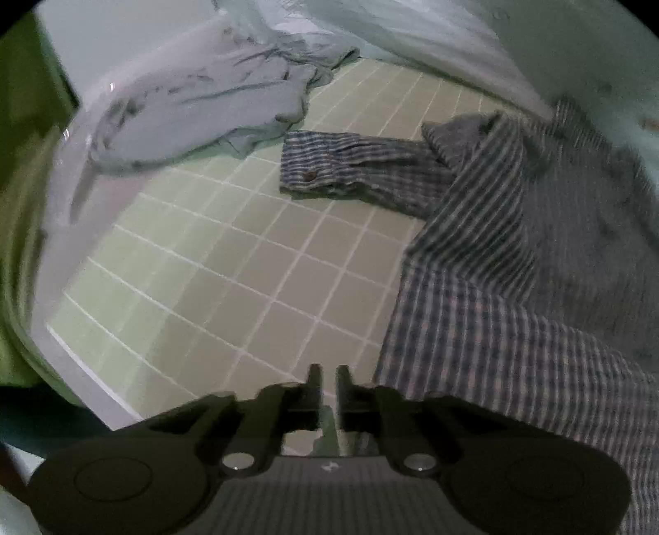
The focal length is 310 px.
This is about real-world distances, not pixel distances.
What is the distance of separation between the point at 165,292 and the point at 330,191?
18.8cm

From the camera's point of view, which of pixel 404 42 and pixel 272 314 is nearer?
pixel 272 314

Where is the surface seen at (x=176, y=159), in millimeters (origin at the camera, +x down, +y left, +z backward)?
(-189, 201, -337)

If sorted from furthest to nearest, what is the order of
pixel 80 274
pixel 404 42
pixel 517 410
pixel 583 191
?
pixel 404 42 → pixel 583 191 → pixel 80 274 → pixel 517 410

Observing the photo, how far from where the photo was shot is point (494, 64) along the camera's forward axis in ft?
1.136

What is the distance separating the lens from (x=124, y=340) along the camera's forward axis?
229mm

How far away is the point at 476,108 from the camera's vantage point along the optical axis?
43.4cm

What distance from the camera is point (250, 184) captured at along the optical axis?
0.313 meters

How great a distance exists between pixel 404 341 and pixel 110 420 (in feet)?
0.831

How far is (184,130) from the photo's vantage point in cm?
32.1

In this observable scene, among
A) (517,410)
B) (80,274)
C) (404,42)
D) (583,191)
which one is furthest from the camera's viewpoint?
(404,42)

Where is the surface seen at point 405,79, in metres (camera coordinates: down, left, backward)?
(-0.432, -0.146, -0.467)

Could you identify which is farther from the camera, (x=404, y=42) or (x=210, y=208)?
(x=404, y=42)

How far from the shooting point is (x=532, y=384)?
0.211 meters

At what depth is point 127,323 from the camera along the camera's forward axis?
0.776ft

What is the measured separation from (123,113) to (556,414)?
2.215 ft

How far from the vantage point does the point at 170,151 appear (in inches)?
12.27

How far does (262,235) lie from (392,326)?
0.477 ft

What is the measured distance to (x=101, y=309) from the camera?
242 mm

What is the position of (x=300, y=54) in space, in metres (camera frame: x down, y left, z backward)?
(-0.484, 0.057, -0.455)

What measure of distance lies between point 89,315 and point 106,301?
2.4 centimetres

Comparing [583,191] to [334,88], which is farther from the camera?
[334,88]

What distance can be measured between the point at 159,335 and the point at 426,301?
226mm
